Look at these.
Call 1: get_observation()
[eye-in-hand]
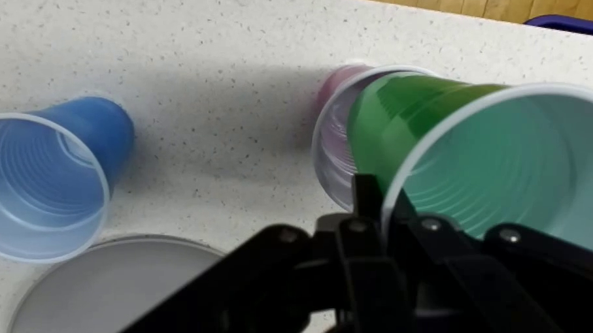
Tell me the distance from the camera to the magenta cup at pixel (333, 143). Close to 10.5 inches.
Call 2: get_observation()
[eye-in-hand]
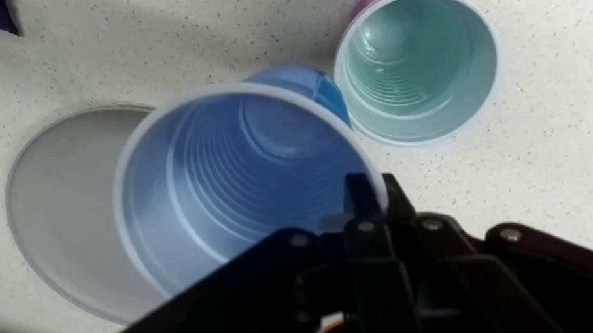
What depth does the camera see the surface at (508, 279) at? 3.9 inches, roughly.
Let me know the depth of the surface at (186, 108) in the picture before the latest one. 14.7 inches from the camera.
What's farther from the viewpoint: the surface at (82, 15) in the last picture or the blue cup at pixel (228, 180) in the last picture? It would be the surface at (82, 15) in the last picture.
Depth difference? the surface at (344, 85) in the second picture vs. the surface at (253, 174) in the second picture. My estimate is 1.7 inches.
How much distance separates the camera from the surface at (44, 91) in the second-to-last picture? The camera is 14.3 inches from the surface at (44, 91) in the second-to-last picture.
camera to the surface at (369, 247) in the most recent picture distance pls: It's about 4.7 inches away.
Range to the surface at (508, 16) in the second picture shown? Its depth is about 14.7 inches.
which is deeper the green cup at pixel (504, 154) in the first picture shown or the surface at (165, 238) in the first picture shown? The surface at (165, 238) in the first picture shown is farther.
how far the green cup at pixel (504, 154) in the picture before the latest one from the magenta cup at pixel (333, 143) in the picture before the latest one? It's about 3.5 inches.
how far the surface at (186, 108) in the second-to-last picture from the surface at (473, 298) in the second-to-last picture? Roughly 12.3 inches in a straight line.
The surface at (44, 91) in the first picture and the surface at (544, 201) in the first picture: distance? ~13.6 inches
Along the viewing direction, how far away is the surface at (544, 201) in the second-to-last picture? Looks like 7.7 inches.
